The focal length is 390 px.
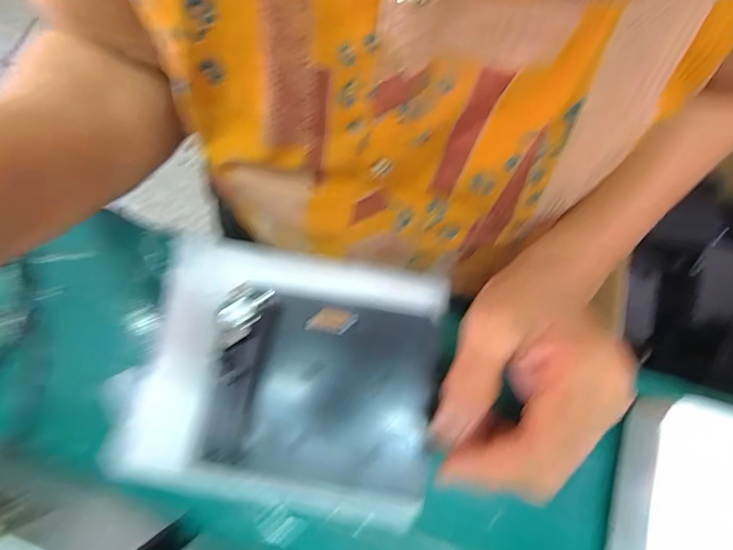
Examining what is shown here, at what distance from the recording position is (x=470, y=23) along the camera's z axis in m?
0.16

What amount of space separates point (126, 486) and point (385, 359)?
163 mm

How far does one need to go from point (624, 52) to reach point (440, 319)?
16.2cm

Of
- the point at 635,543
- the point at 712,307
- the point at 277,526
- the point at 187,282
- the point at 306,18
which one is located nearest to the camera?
the point at 306,18

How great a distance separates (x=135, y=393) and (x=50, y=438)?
56mm

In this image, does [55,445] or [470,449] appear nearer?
[470,449]

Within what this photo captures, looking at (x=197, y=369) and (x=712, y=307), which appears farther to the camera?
(x=712, y=307)

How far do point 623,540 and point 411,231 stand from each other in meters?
0.21

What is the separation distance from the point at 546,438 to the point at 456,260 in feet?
0.51

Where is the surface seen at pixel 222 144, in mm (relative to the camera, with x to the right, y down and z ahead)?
(-92, -83, 247)

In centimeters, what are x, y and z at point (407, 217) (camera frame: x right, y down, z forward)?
(2.7, -3.9, 25.8)

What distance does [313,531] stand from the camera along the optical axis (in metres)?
0.23

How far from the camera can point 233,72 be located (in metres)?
0.20

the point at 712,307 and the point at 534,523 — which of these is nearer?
the point at 534,523

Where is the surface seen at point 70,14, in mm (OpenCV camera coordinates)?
(-166, -146, 216)

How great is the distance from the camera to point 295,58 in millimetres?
185

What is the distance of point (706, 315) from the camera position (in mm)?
582

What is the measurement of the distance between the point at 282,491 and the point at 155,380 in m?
0.10

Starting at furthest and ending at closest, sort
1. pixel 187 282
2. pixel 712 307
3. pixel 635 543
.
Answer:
pixel 712 307 → pixel 187 282 → pixel 635 543

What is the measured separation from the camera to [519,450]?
0.16 meters

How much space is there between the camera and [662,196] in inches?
9.86

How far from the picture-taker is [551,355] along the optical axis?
0.18 meters

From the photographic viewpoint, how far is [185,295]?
0.823 feet
